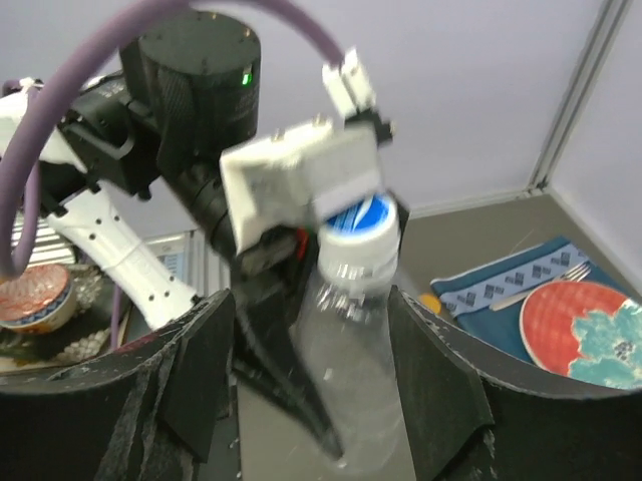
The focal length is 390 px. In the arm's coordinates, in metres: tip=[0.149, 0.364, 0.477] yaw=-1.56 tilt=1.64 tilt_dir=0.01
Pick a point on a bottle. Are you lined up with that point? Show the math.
Bottle: at (342, 335)
Going straight down, the gripper lands at: (315, 358)
Error right in the picture: about 0.013 m
Error up in the picture: about 0.001 m
Picture right, in the arm's axes = (cos(yaw), sin(yaw)) = (cos(-1.56), sin(-1.56)) = (0.011, -1.000)
Picture up, in the arm's axes = (-sin(yaw), cos(yaw)) = (1.000, 0.011)
Move = error right * picture right + error up * picture up = 0.013 * (0.011, -1.000) + 0.001 * (1.000, 0.011) = (0.001, -0.013) m
Target = tip + move = (0.149, 0.364) + (0.001, -0.013) = (0.150, 0.351) m
Distance to move = sqrt(0.001^2 + (-0.013)^2) = 0.013 m
Lined up (within 0.02 m)? 0.013 < 0.02, so yes
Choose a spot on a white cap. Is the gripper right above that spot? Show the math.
White cap: at (359, 237)
Going straight down, the gripper lands at: (315, 358)
Error right in the picture: about 0.018 m
Error up in the picture: about 0.006 m
Picture right, in the arm's axes = (cos(yaw), sin(yaw)) = (cos(-1.56), sin(-1.56)) = (0.011, -1.000)
Picture up, in the arm's axes = (-sin(yaw), cos(yaw)) = (1.000, 0.011)
Move = error right * picture right + error up * picture up = 0.018 * (0.011, -1.000) + 0.006 * (1.000, 0.011) = (0.006, -0.018) m
Target = tip + move = (0.149, 0.364) + (0.006, -0.018) = (0.155, 0.346) m
Distance to move = sqrt(0.006^2 + (-0.018)^2) = 0.019 m
Lined up (within 0.02 m)? 0.019 < 0.02, so yes
